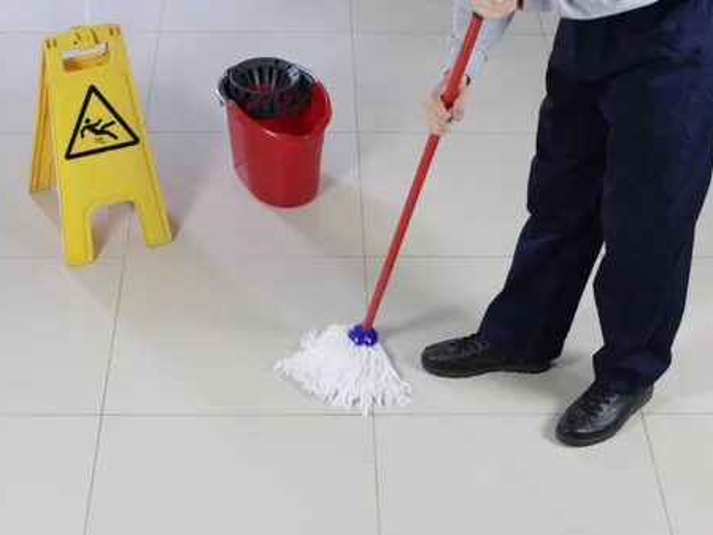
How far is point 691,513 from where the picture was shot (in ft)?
5.81

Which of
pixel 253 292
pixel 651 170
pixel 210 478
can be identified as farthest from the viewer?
pixel 253 292

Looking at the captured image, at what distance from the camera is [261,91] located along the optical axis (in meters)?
2.19

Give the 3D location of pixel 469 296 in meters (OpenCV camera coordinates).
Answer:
(0.22, 0.06, 2.12)

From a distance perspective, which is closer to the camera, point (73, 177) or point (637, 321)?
point (637, 321)

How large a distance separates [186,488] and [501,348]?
60 cm

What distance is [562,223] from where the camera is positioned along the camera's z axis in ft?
5.62

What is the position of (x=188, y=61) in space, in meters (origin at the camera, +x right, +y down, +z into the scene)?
(-0.42, -0.51, 2.66)

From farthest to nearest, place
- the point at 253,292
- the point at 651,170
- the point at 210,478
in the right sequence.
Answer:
the point at 253,292, the point at 210,478, the point at 651,170

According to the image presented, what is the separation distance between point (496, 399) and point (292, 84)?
751 mm

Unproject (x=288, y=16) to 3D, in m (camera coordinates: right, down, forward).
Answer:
(-0.18, -0.66, 2.82)

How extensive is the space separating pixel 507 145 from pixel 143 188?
847 millimetres

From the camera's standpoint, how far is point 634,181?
149 cm

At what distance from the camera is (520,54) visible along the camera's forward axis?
273 cm

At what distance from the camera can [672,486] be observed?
181cm

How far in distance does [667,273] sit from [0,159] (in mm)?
1466

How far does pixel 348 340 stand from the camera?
195 centimetres

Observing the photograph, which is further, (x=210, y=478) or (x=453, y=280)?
(x=453, y=280)

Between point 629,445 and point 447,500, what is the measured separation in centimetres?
35

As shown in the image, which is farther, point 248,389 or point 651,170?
point 248,389

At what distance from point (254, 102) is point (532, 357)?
74 centimetres

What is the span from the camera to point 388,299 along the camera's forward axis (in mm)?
2100

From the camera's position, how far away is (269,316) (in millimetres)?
2053
